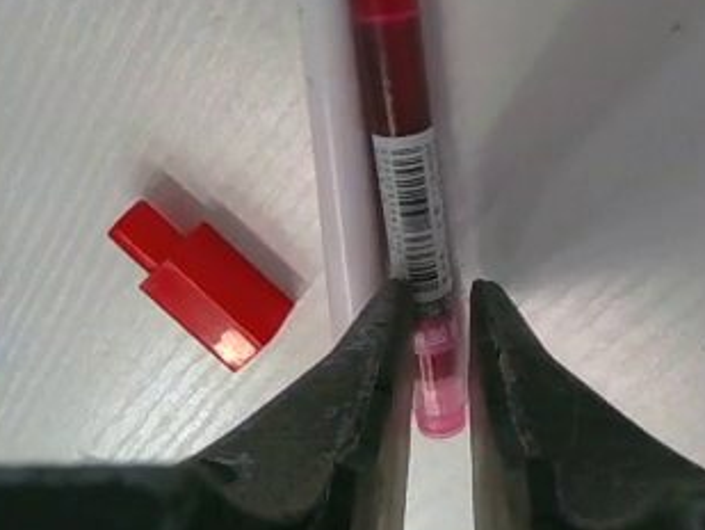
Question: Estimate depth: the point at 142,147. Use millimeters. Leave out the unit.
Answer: 160

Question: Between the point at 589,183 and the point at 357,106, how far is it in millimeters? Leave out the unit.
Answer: 39

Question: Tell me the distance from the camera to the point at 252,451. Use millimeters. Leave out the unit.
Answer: 82

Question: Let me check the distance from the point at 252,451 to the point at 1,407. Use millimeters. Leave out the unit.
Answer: 140

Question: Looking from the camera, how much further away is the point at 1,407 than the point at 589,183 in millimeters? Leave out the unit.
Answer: 66

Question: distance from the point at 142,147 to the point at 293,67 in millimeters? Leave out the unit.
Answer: 34

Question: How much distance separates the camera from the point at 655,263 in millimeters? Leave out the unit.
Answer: 142

